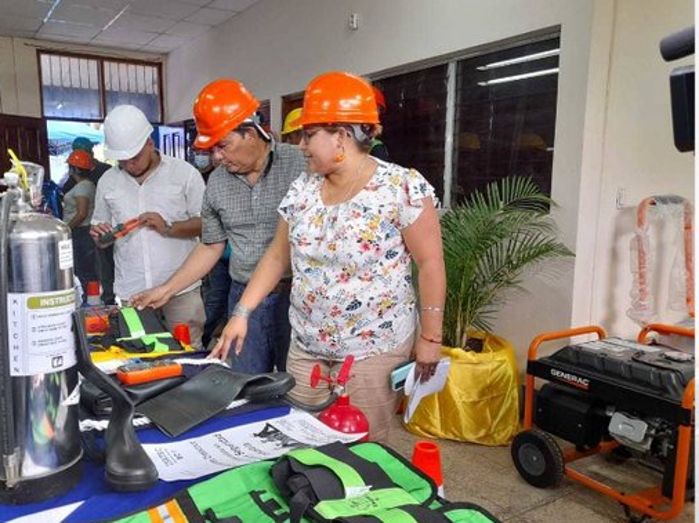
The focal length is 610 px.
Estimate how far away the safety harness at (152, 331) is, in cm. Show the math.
Edge pixels: (115, 339), (184, 346)
Real span ≈ 18.0 cm
Span in pixels = √((184 − 115)² + (346 − 339)²) = 69 px
Distance = focal length × real span / span in pixels = 610 × 18.0 / 69 = 159.1 cm
